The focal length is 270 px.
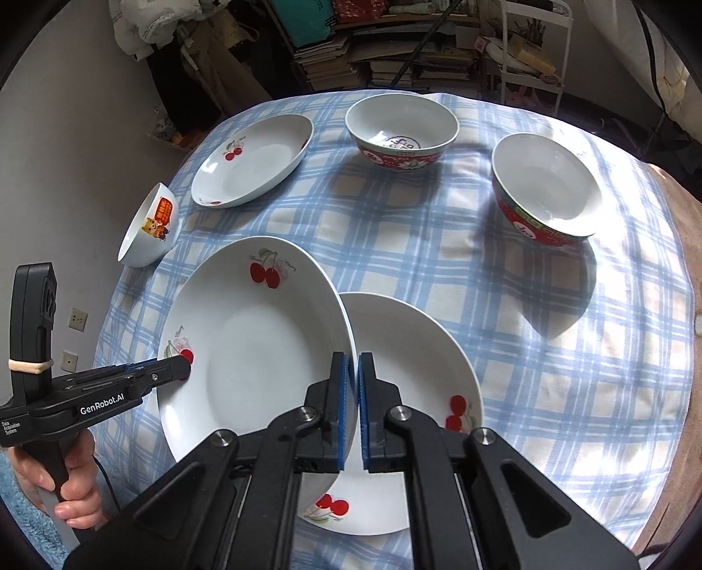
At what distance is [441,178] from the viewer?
238 millimetres

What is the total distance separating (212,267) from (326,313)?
107mm

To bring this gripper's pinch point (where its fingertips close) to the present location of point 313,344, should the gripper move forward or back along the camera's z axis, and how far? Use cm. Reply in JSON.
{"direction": "forward", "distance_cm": 2.7}

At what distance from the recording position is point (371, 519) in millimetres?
148

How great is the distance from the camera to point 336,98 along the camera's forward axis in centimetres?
34.6

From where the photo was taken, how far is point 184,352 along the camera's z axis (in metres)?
0.195

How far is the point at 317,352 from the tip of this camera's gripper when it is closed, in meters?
0.032

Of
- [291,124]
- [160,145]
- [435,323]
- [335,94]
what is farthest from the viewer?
[160,145]

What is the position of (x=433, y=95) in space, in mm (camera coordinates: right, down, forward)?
(120, -282, 302)

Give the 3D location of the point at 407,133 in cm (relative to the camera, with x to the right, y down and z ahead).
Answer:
(6.6, -18.0, 26.7)

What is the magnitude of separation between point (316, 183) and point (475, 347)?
0.222m

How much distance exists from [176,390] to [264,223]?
0.185 metres

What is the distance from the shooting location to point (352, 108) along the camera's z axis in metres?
0.235

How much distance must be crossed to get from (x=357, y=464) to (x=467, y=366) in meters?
0.111

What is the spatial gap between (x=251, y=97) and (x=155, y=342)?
0.989 meters

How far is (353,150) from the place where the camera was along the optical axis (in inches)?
11.13

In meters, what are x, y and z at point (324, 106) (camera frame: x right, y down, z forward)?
(-0.038, -0.278, 0.339)

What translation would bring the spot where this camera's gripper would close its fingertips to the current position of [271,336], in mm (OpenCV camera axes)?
(-54, -6, 45)

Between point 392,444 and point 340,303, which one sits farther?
point 340,303

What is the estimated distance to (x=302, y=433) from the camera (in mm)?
73

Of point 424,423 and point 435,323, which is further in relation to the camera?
point 435,323

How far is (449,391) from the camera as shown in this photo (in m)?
0.165

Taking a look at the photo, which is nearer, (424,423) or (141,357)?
(424,423)

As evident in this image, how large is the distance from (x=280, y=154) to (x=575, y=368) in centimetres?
40.6

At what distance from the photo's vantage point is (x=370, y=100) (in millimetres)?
245

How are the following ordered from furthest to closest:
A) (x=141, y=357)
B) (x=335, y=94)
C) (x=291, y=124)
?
(x=335, y=94)
(x=291, y=124)
(x=141, y=357)

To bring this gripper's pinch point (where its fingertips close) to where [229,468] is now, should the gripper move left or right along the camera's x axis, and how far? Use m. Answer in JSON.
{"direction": "left", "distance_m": 0.035}
